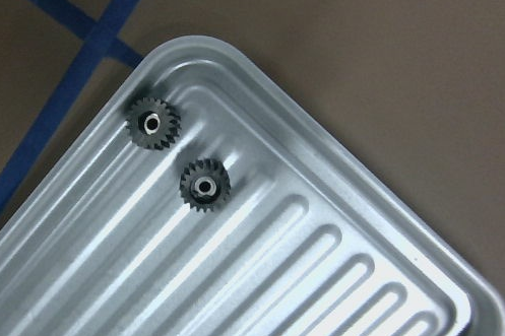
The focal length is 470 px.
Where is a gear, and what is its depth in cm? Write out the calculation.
Location: (204, 186)
Edges: (199, 159), (209, 209)
Span in pixels = sqrt((209 - 199)^2 + (209 - 159)^2) = 51 px
Real span: about 2.2 cm
Depth = focal length * real span / span in pixels = 470 * 2.2 / 51 = 20.3 cm
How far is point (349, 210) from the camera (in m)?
0.208
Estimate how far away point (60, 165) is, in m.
0.204
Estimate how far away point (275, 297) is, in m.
0.218
